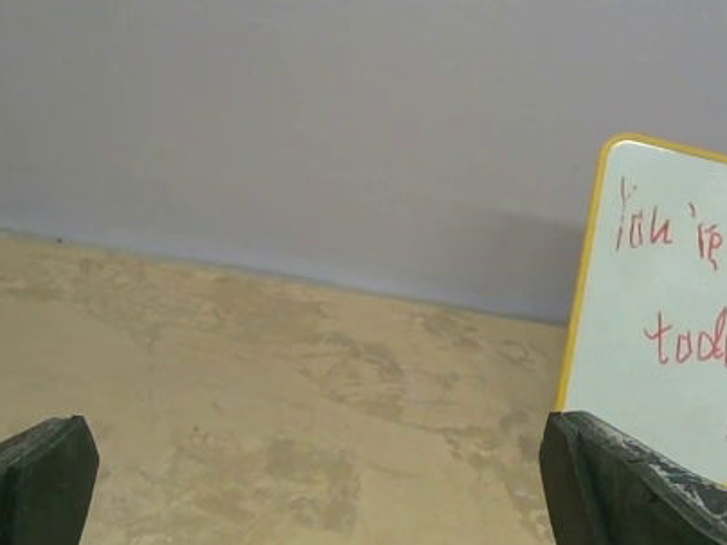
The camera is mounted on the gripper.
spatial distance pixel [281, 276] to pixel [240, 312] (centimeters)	9.4
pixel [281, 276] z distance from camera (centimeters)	79.5
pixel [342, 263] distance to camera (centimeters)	79.8
